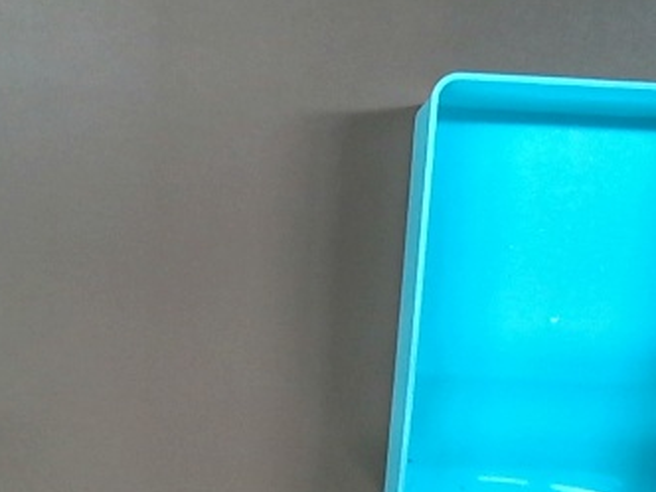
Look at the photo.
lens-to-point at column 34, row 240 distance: 46.8 cm
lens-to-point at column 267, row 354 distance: 49.1 cm
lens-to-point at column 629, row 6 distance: 48.4 cm
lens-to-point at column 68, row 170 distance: 46.3 cm
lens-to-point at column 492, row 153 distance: 50.3 cm
